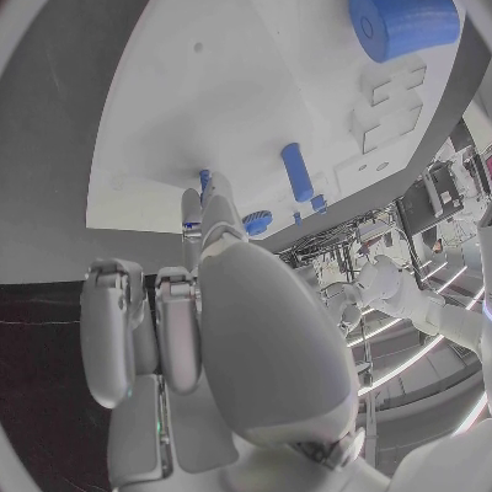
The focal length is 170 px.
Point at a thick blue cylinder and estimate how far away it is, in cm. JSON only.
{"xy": [298, 172], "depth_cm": 12.2}
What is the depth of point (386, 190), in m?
0.369
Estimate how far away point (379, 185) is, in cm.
31.4
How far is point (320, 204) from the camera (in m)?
0.256
